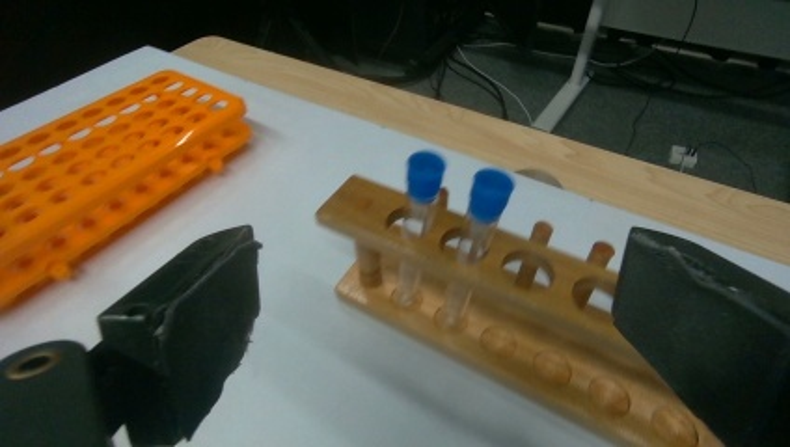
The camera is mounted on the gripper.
1. hey, quick one: if someone slid the blue cap near [425, 162] over to the orange rack near [97, 166], would it be getting closer to the camera or farther from it?
farther
2. Relative to where the blue-capped tube near [492, 185] is, is the wooden test-tube rack near [541, 339] farther from the lens or closer to it?
farther
3. Within the camera frame, is the wooden test-tube rack near [541, 339] situated up or down from the blue cap near [425, 162]?
down
4. Pretend the robot grabs the wooden test-tube rack near [541, 339] and brings it to the orange rack near [97, 166]. Does the gripper carry it left or right in the frame?
left
